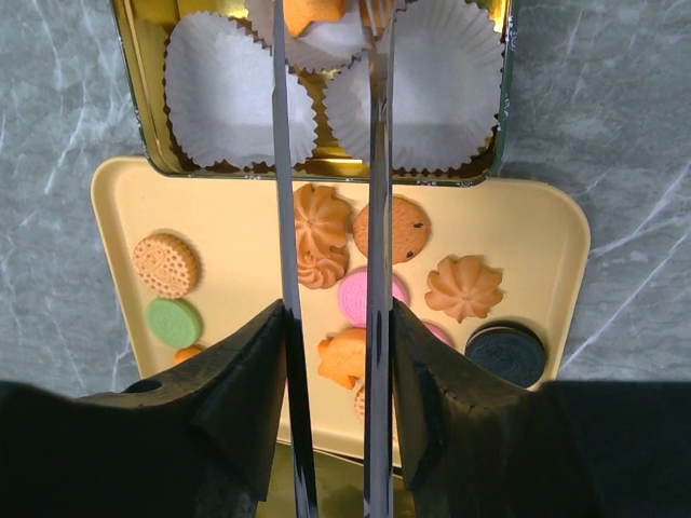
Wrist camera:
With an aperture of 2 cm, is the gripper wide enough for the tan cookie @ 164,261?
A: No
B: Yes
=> A
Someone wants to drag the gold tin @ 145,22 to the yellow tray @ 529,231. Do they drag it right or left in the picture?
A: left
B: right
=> B
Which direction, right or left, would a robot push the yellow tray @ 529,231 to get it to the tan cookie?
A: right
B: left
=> B
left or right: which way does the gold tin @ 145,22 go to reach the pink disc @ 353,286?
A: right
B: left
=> A
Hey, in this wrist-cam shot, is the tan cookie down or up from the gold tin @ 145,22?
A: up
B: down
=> B
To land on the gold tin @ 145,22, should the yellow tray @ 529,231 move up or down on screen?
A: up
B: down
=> A
